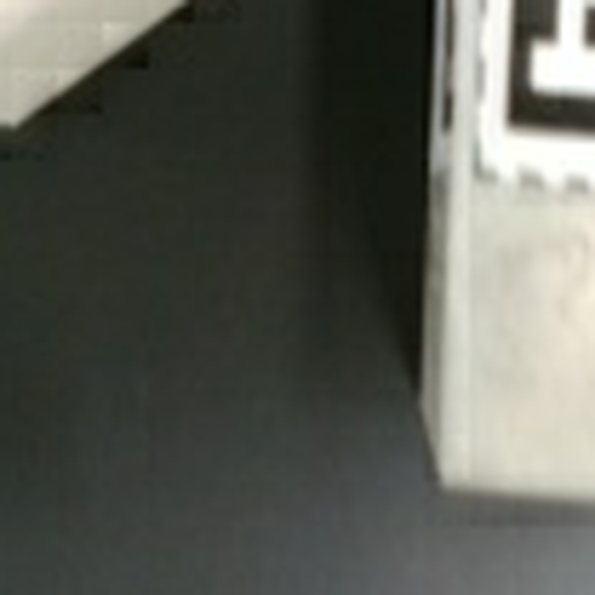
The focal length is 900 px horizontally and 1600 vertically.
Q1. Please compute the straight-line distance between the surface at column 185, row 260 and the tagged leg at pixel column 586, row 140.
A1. about 55 millimeters

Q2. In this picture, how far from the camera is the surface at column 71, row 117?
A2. about 123 millimeters

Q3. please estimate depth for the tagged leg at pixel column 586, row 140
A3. about 89 millimeters

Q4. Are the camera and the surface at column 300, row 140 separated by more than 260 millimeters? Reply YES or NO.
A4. NO

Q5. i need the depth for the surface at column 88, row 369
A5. about 124 millimeters

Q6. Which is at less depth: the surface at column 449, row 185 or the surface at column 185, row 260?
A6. the surface at column 449, row 185

